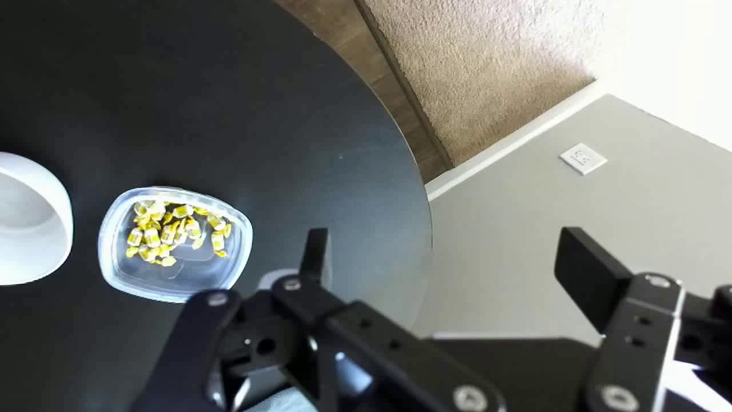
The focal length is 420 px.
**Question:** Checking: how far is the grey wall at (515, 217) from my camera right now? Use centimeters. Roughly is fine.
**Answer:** 131 cm

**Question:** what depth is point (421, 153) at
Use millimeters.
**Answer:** 1536 mm

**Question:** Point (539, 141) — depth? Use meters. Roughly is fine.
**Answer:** 1.50 m

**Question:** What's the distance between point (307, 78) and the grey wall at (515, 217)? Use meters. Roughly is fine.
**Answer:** 0.98 m

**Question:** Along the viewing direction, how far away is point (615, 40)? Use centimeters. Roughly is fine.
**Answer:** 146 cm

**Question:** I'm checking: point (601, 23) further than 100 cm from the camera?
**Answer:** yes

